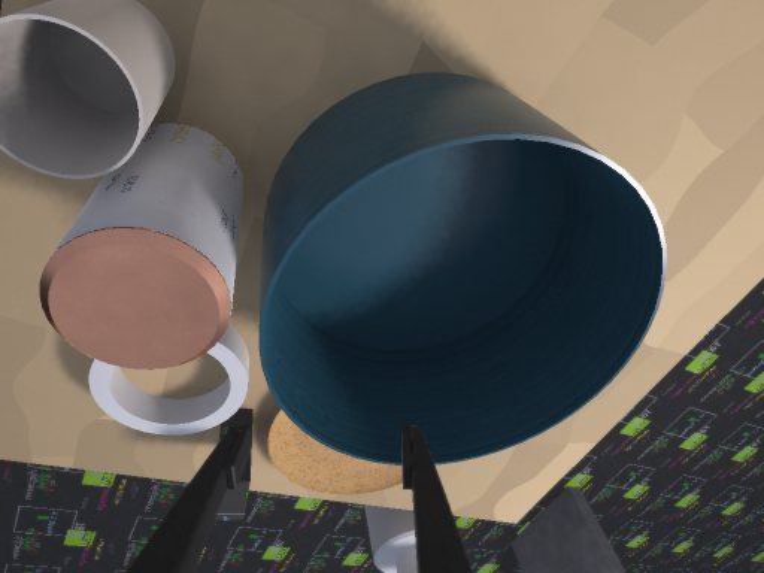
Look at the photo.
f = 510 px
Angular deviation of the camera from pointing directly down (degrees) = 37°
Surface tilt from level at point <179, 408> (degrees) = 90°
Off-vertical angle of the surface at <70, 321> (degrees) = 90°
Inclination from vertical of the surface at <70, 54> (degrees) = 90°
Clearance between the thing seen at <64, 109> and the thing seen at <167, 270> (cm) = 0.7 cm
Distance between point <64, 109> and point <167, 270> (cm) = 11.2 cm
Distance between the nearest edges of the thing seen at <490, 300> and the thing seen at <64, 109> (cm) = 6.4 cm
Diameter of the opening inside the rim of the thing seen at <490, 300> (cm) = 19.8 cm
